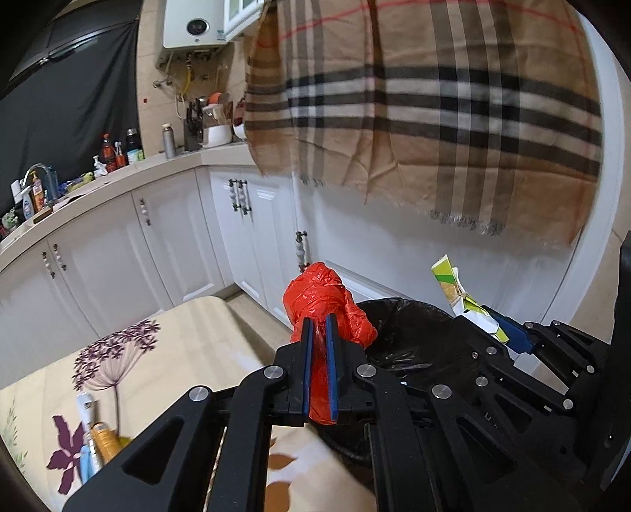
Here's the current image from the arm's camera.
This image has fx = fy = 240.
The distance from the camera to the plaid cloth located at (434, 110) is 0.223 m.
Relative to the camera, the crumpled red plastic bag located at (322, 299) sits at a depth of 0.132 m.
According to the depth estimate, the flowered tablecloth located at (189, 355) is 0.224 m from the camera.
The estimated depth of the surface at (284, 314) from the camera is 0.923 m.
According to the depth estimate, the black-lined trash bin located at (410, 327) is 0.387 m from the camera.
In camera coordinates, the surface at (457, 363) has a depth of 0.299 m.
